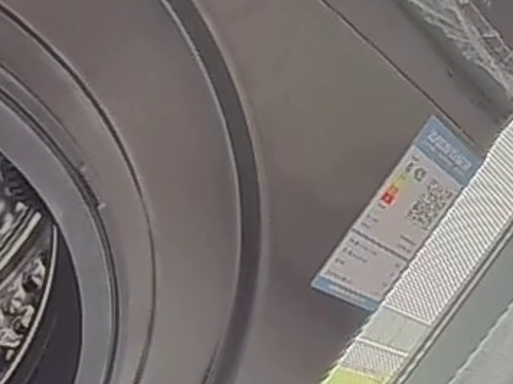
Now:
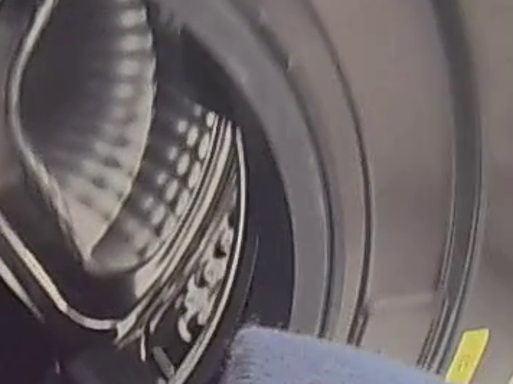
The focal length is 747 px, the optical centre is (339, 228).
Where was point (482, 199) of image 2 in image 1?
[253, 321]
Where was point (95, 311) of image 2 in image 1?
out of view
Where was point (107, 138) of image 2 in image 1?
out of view
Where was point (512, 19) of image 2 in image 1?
[302, 185]
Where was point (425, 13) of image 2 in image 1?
[225, 175]
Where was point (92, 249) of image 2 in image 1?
out of view
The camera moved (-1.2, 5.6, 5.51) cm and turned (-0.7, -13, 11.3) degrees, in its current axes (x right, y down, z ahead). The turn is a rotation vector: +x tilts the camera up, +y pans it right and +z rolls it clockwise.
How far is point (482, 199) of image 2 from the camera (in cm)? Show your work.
In image 1: (253, 321)
Lens distortion: small
With the camera's turn undone = (253, 321) rotated by (0.7, 13, -11.3) degrees = (441, 310)
Disparity in y = 310 − 199 = 111 px
Pixels from centre = 310 − 228 = 82 px
Depth = (focal length × move down − pixels from centre × move ahead) / disparity = (747 × 5.6 − 82 × 5.51) / 111 = (4183.2 − 451.82) / 111 = 3731.38 / 111 = 33.6 cm
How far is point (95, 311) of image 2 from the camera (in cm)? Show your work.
In image 1: out of view, so can't triangulate
Estimated depth ≈ 57.2 cm
